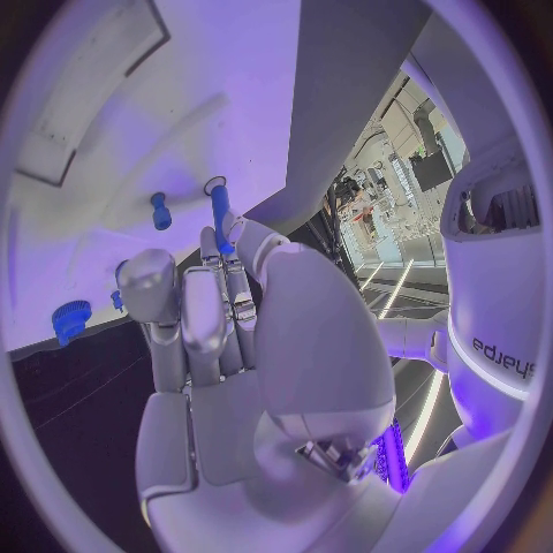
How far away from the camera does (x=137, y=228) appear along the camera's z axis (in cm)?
10.0

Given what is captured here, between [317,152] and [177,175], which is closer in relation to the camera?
[177,175]

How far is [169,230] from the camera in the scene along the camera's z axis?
13.7 cm

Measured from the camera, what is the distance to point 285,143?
0.131 meters

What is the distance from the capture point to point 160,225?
0.087 m

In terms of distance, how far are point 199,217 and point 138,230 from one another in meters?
0.066

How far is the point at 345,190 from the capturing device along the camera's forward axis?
233.3 cm

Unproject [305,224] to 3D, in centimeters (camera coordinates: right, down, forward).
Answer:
(15.7, -18.7, 67.3)

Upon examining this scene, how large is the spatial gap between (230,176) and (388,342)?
47.5 centimetres

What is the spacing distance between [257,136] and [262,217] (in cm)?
17.7

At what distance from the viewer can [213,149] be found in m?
0.092

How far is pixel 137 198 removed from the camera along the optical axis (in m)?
0.078

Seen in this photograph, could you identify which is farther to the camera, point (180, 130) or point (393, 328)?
point (393, 328)

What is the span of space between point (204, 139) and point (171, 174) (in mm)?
30

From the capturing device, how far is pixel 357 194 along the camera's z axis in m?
2.383

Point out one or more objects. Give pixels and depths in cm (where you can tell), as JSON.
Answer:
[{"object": "short blue peg", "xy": [160, 210], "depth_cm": 8.6}, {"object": "board", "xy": [173, 138], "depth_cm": 6.4}, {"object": "long blue peg", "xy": [221, 218]}, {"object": "blue gear", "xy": [69, 319]}]

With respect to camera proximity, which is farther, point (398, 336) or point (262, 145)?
point (398, 336)

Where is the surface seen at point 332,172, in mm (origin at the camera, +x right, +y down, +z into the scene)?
(126, -170, 277)
